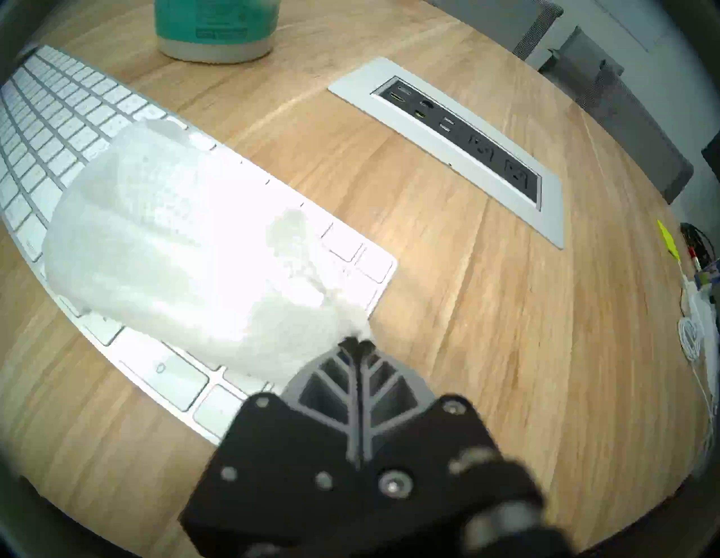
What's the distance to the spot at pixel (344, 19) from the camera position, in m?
About 0.297 meters
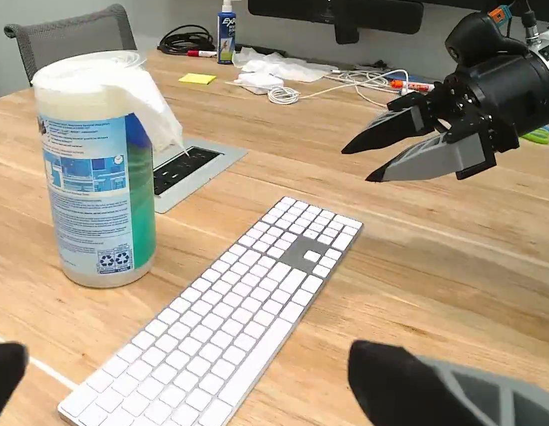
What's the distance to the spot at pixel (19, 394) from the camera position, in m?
About 0.355 meters
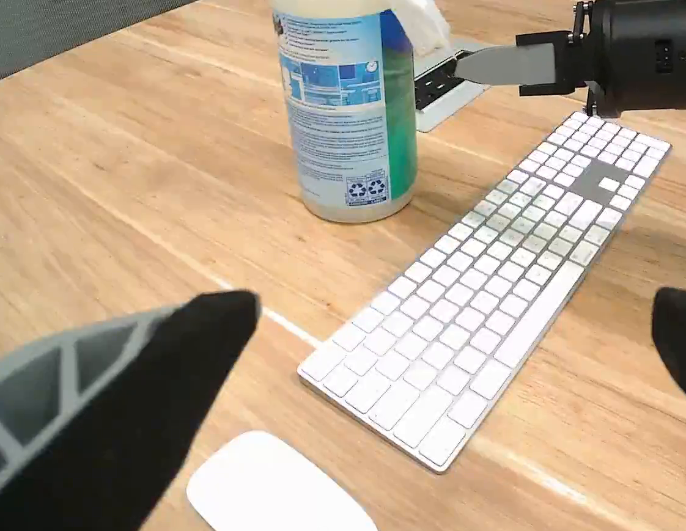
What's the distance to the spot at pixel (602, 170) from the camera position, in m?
About 0.524 meters
